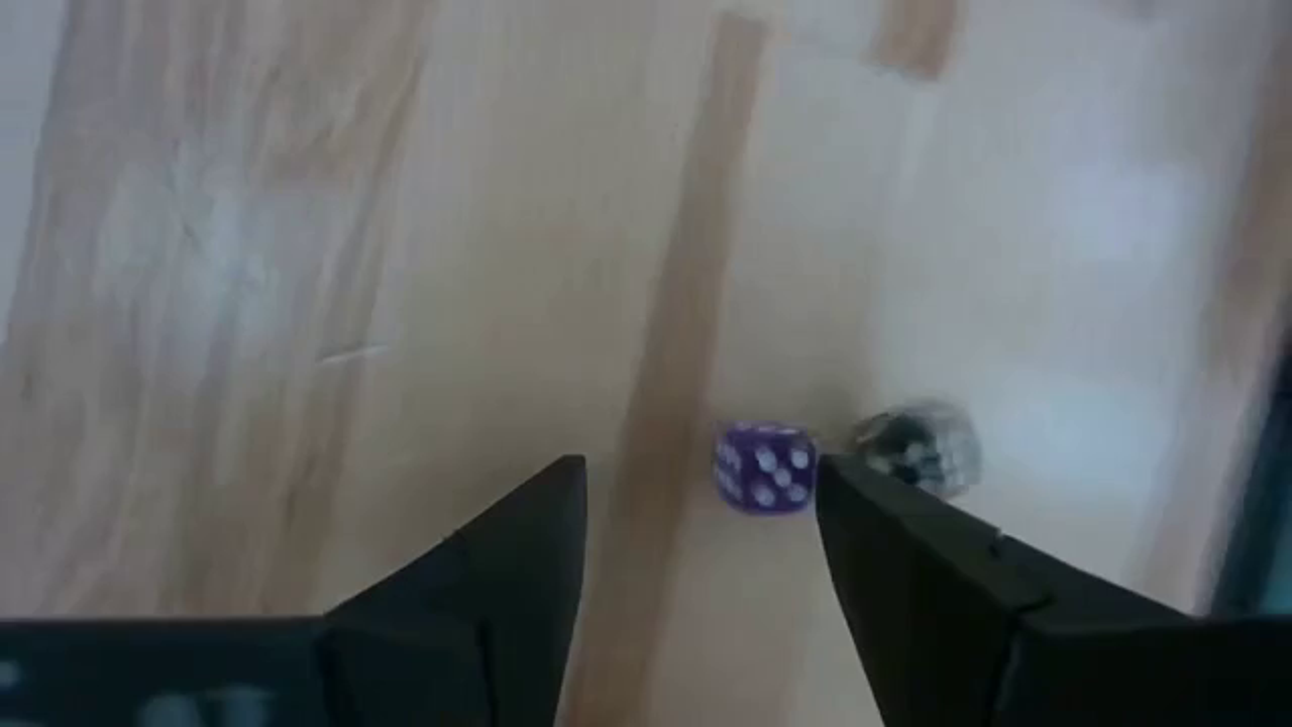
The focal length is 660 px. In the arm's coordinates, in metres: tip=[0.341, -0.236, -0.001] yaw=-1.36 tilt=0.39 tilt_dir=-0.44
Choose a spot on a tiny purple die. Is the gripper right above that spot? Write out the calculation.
Tiny purple die: pixel (764, 469)
Going straight down, the gripper lands at: (701, 477)
Gap right in the picture ≈ 0.009 m
Gap up in the picture ≈ 0.002 m
Picture right, in the arm's axes = (cos(yaw), sin(yaw)) = (cos(-1.36), sin(-1.36)) = (0.209, -0.978)
Picture up, in the arm's axes = (-sin(yaw), cos(yaw)) = (0.978, 0.209)
Move = gap right × picture right + gap up × picture up = 0.009 × (0.209, -0.978) + 0.002 × (0.978, 0.209) = (0.004, -0.008) m
New position = tip + move = (0.341, -0.236) + (0.004, -0.008) = (0.345, -0.244) m
Length of the move = √(0.004² + (-0.008)²) = 0.009 m
Lined up (within 0.02 m)? 0.009 < 0.02, so yes
